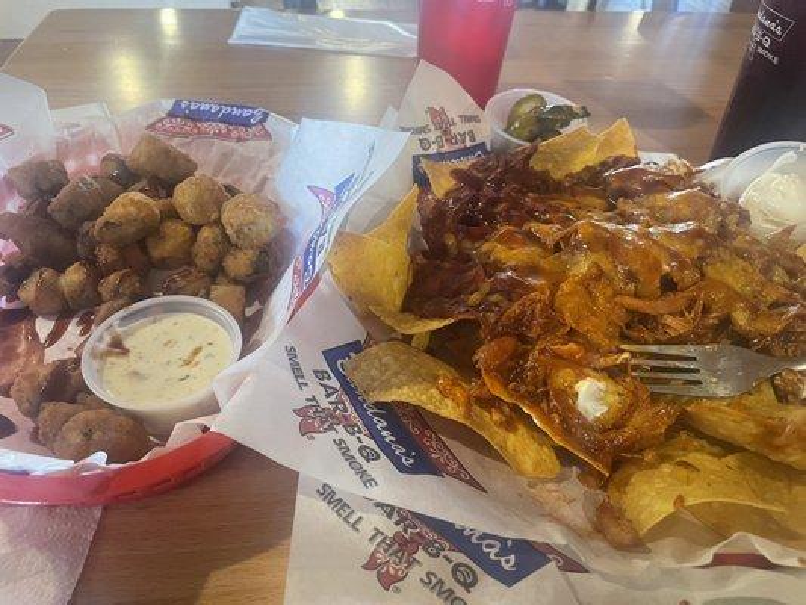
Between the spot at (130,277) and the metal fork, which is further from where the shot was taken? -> the spot at (130,277)
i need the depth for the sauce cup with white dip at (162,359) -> about 40.6 centimetres
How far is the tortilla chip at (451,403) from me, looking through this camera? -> about 35.7 centimetres
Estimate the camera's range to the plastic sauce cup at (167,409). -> about 37.7 centimetres
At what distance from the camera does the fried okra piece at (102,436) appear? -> about 35.5 centimetres
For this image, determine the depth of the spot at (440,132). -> about 48.1 centimetres
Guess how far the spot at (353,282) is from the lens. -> about 38.9 centimetres
